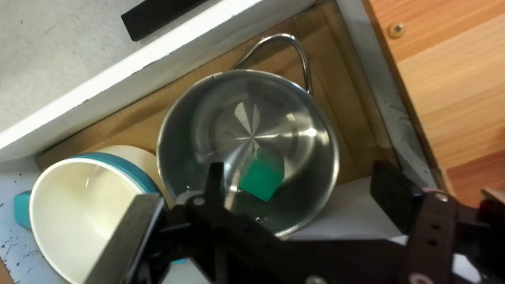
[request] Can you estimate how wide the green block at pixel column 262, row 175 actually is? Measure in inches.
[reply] Probably around 1.2 inches.
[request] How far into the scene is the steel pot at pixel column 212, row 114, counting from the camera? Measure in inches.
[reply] 9.7 inches from the camera.
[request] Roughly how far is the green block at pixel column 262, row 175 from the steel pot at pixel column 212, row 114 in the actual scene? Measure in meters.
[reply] About 0.066 meters, straight-line.
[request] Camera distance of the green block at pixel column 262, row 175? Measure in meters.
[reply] Maybe 0.235 meters.
